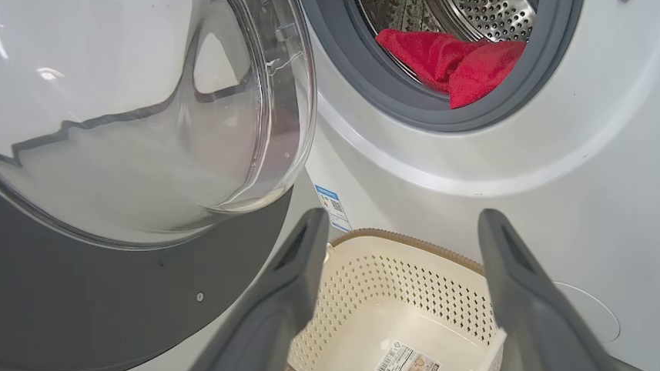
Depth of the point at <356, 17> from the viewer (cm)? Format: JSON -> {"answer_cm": 45.8}
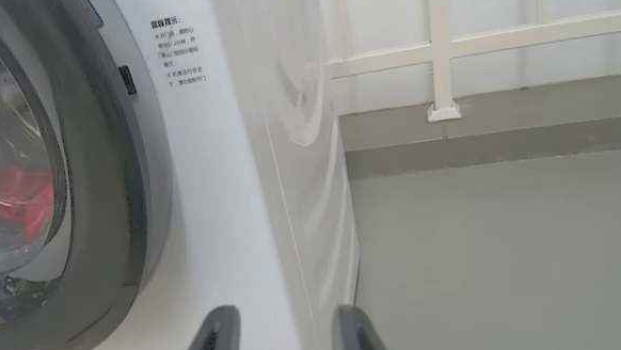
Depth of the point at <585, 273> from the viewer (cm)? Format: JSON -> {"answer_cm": 74.9}
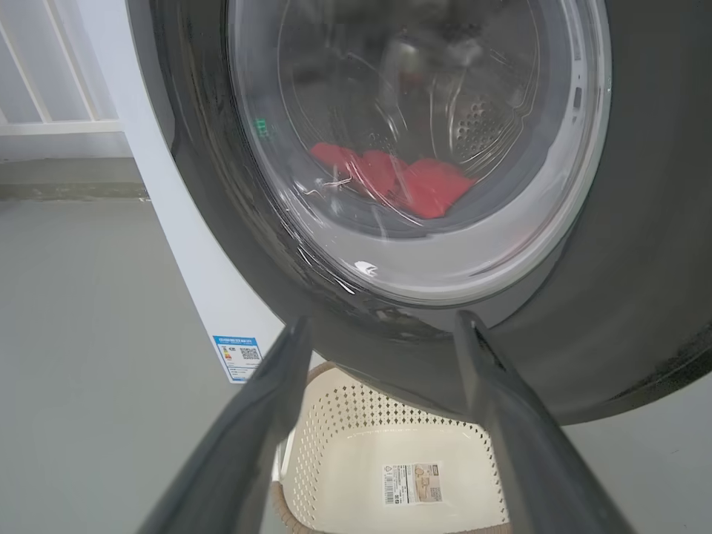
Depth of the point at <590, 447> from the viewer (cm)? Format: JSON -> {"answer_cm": 48.2}
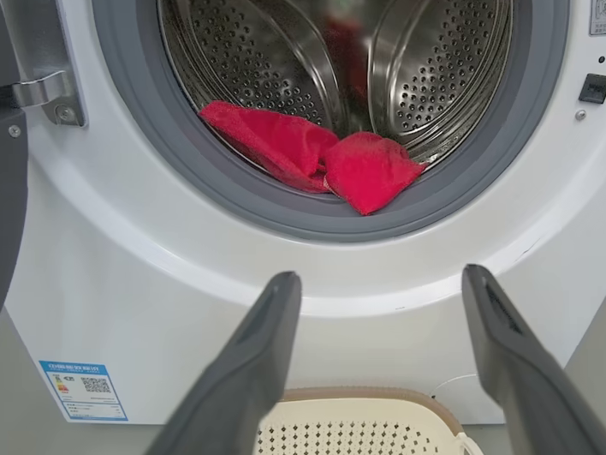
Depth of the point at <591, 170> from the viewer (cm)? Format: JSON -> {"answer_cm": 29.9}
